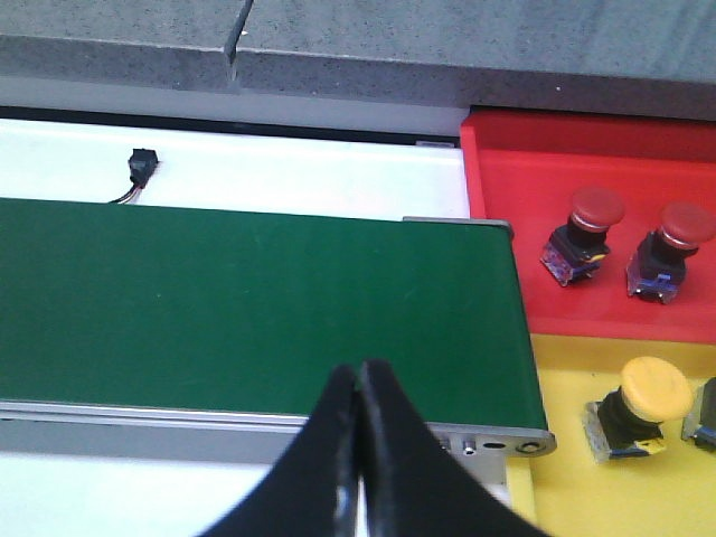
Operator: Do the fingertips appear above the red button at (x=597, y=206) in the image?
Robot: no
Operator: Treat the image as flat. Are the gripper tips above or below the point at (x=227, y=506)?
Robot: above
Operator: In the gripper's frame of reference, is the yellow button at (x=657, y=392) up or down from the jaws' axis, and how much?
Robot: 4 inches down
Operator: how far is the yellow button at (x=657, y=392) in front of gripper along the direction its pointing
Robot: around 6 inches
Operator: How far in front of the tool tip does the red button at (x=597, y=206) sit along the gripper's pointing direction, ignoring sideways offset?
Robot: around 11 inches
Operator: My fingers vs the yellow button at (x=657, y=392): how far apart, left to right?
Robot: 6 inches to the right
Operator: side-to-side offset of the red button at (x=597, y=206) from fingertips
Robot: 7 inches to the right
